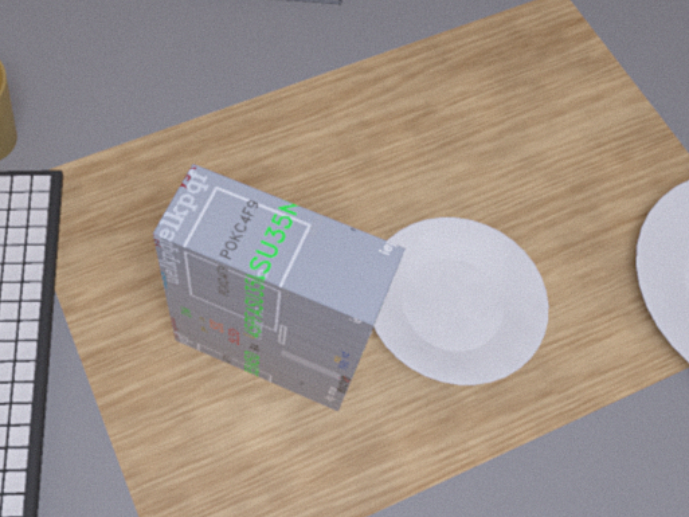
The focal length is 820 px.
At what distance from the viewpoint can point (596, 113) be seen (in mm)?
891

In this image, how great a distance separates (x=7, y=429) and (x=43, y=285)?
0.13 metres

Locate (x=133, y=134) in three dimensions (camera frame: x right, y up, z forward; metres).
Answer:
(-0.215, 0.126, 0.818)

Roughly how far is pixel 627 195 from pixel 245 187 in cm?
45.1

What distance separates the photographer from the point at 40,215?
74.7cm

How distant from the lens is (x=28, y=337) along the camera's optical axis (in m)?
0.69

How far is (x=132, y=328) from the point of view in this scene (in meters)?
0.73

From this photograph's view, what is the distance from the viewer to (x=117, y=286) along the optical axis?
0.74 m

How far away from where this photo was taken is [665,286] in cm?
79.5

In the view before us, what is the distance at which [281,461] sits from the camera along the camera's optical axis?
0.69 metres

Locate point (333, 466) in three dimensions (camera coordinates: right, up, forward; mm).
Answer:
(-10, -177, 695)

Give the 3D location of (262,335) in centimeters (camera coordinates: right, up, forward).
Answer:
(-6.3, -5.9, 62.5)

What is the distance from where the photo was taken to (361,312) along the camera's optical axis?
533mm

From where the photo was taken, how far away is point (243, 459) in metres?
0.69
